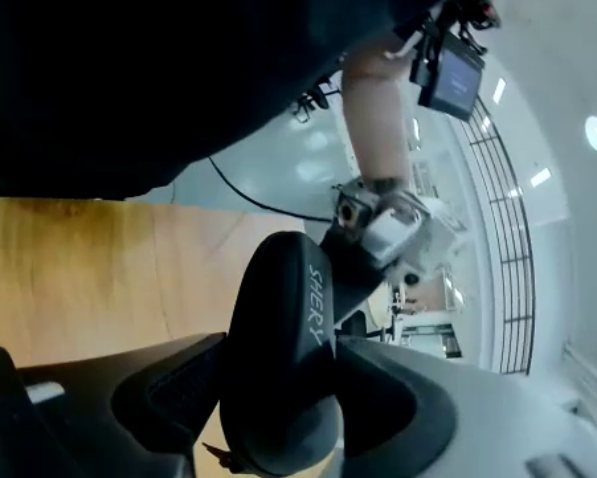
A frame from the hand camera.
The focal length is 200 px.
(1) Is the surface at (283,121) set back farther from the camera than the surface at (167,220)?
Solution: Yes
(2) Give an estimate of the distance between the surface at (424,274) and the surface at (285,172). In meters, please. Leave out the unit.
Solution: 2.37
(3) Range to the surface at (289,127), in meters? Leave out the unit.
Solution: 2.73
(4) What is the distance between the camera and the surface at (346,331), in meters? Leave out the unit.
Solution: 1.56
(5) I want to know how far the surface at (358,212) is from the camera. In meters, please. Leave out the unit.
Solution: 0.22
(6) The surface at (285,172) and the surface at (424,274): which is further from the camera?
Solution: surface at (285,172)
(7) How far is the surface at (289,127) away from the surface at (358,212), in meters? Leave out the unit.
Solution: 2.99
